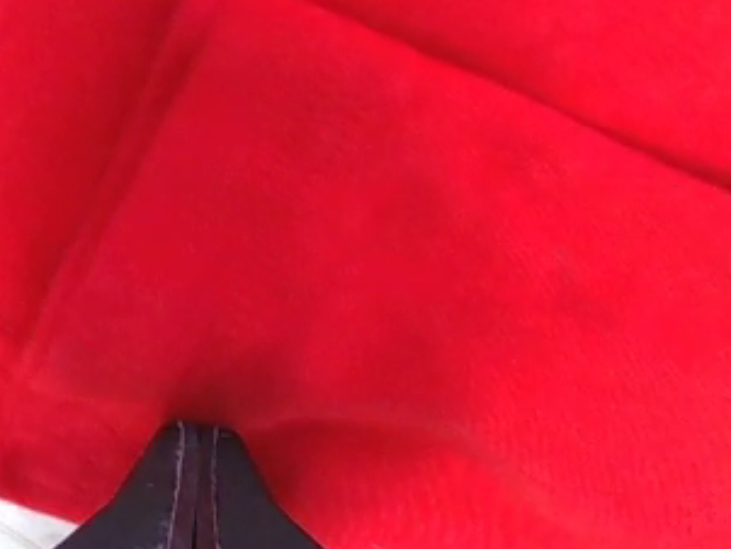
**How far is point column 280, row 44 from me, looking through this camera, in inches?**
5.1 inches

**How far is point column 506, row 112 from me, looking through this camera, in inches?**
5.3 inches

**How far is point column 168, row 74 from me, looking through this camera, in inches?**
5.1 inches

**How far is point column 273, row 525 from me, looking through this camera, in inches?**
3.9 inches

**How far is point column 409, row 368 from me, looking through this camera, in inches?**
5.6 inches

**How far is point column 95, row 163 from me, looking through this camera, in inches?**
5.2 inches

